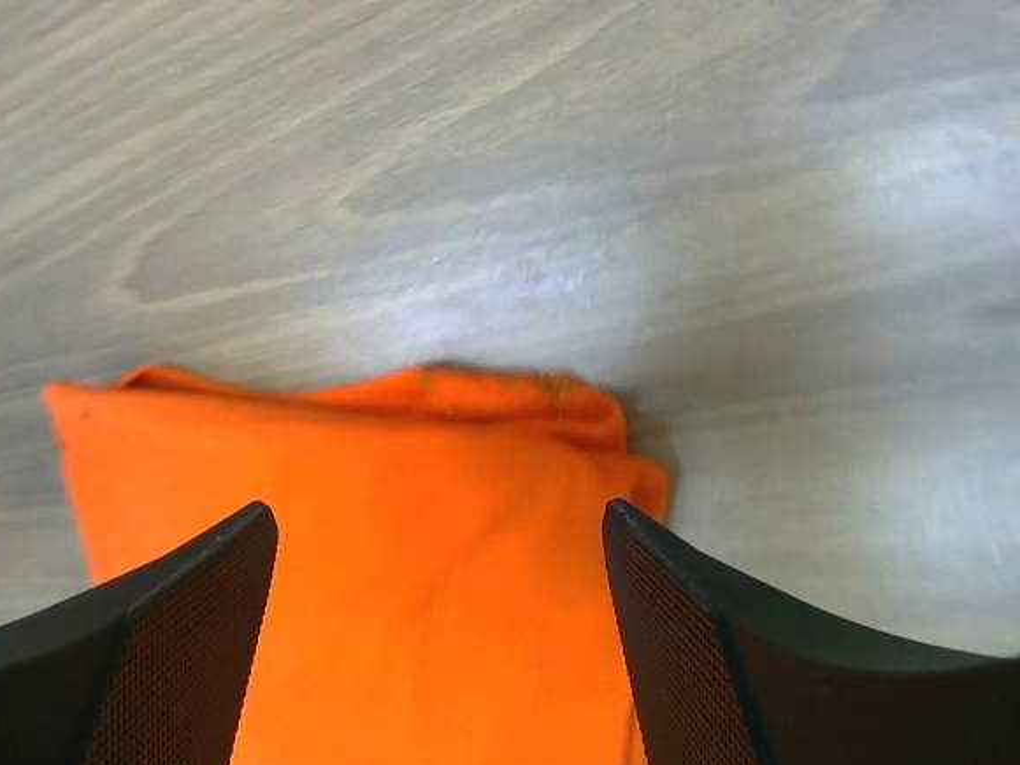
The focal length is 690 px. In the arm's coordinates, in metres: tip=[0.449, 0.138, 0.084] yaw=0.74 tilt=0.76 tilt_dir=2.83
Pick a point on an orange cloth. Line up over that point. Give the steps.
Orange cloth: pixel (441, 688)
Where the gripper would land: (527, 450)
Offset right in the image: about -0.031 m
Offset up in the image: about -0.088 m
Image right, in the arm's axes = (cos(yaw), sin(yaw)) = (cos(0.74), sin(0.74)) = (0.738, 0.674)
Image up, in the arm's axes = (-sin(yaw), cos(yaw)) = (-0.674, 0.738)
Move = offset right * image right + offset up * image up = -0.031 * (0.738, 0.674) + (-0.088) * (-0.674, 0.738) = (0.036, -0.086) m
New position = tip + move = (0.449, 0.138) + (0.036, -0.086) = (0.485, 0.052) m
Distance to move = sqrt(0.036^2 + (-0.086)^2) = 0.093 m
Lined up already (within 0.02 m)? 0.093 >= 0.02, so no
